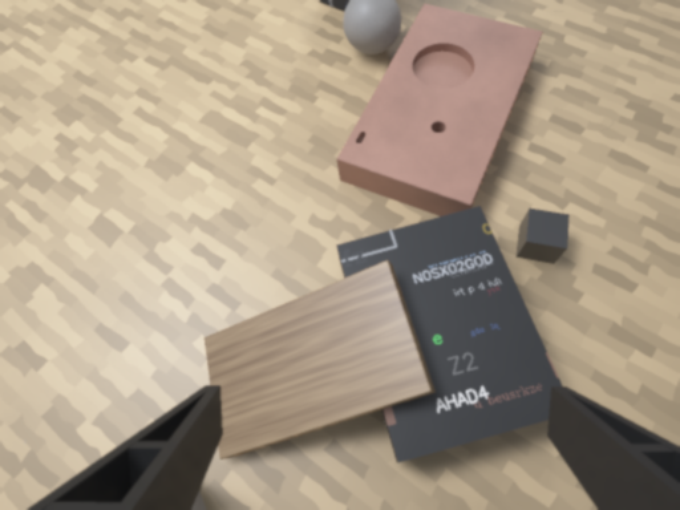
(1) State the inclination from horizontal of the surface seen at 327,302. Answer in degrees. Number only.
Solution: 20
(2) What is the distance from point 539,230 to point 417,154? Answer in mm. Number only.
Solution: 93
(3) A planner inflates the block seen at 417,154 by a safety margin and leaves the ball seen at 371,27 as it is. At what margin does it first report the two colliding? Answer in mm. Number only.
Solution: 9
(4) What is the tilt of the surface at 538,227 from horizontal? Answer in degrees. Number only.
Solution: 0
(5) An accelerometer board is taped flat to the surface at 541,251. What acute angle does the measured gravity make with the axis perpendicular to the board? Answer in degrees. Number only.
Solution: 90
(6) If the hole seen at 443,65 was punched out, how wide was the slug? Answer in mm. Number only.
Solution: 46
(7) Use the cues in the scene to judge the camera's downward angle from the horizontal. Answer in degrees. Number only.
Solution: 65
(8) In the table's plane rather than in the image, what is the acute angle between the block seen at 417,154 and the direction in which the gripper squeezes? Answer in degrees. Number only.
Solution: 65
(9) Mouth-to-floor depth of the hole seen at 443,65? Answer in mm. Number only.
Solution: 8
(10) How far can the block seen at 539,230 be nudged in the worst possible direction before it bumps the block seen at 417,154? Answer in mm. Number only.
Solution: 34
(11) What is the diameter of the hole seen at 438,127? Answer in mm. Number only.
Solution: 10
